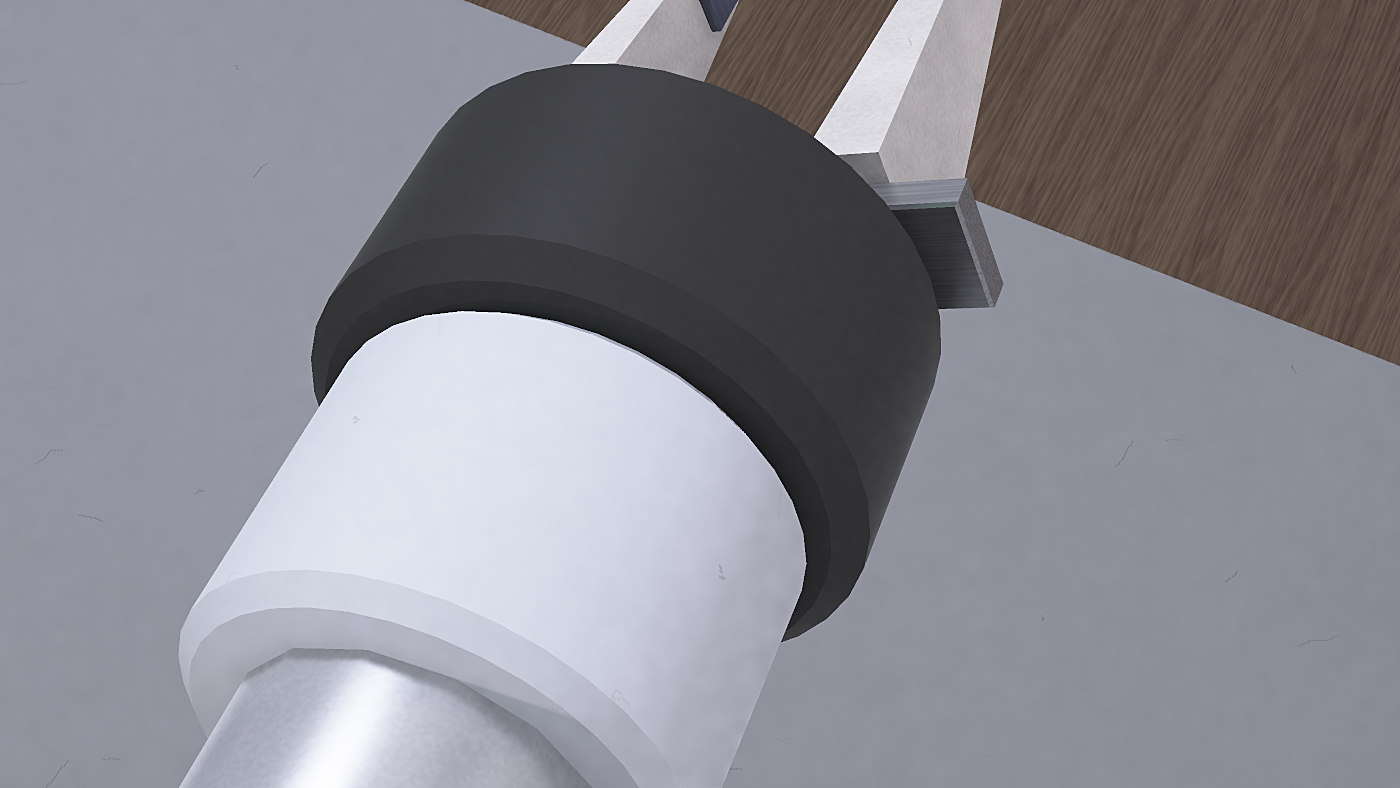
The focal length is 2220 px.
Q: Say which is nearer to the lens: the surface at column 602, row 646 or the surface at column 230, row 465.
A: The surface at column 602, row 646
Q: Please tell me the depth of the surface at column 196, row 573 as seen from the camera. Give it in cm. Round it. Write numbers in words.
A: Sixty-five centimetres
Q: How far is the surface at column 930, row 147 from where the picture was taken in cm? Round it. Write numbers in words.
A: Thirty-three centimetres
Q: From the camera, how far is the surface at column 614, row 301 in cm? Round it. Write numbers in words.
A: Twenty-seven centimetres
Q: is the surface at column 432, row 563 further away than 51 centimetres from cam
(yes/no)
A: No
